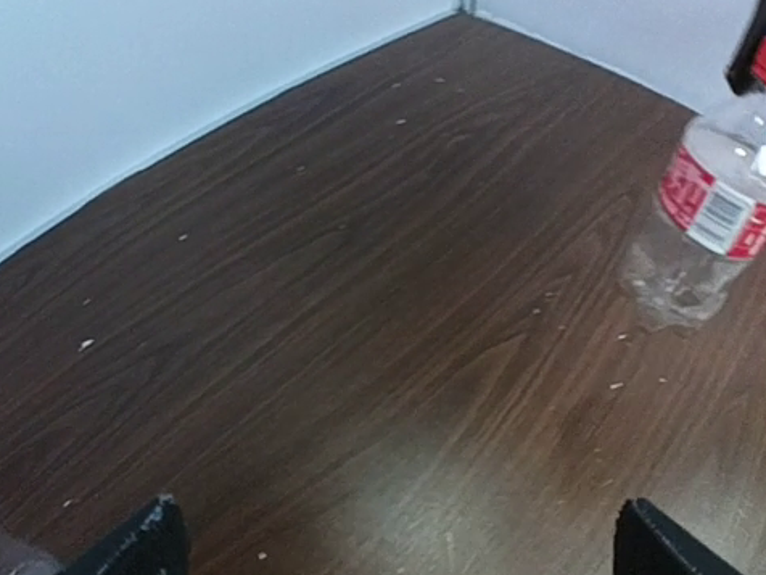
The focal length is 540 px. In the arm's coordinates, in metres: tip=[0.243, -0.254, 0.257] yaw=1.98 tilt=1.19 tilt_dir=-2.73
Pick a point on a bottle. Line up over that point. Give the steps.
Bottle: at (716, 198)
Spot straight below the gripper: below the picture
Offset right in the picture ≈ 0.136 m
Offset up in the picture ≈ 0.134 m
Picture right, in the arm's axes = (cos(yaw), sin(yaw)) = (cos(1.98), sin(1.98)) = (-0.398, 0.917)
Picture up, in the arm's axes = (-sin(yaw), cos(yaw)) = (-0.917, -0.398)
Move = offset right × picture right + offset up × picture up = 0.136 × (-0.398, 0.917) + 0.134 × (-0.917, -0.398) = (-0.177, 0.071) m
New position = tip + move = (0.243, -0.254) + (-0.177, 0.071) = (0.066, -0.183) m
Length of the move = √((-0.177)² + 0.071²) = 0.191 m
Lined up already (within 0.02 m)? 0.191 ≥ 0.02, so no
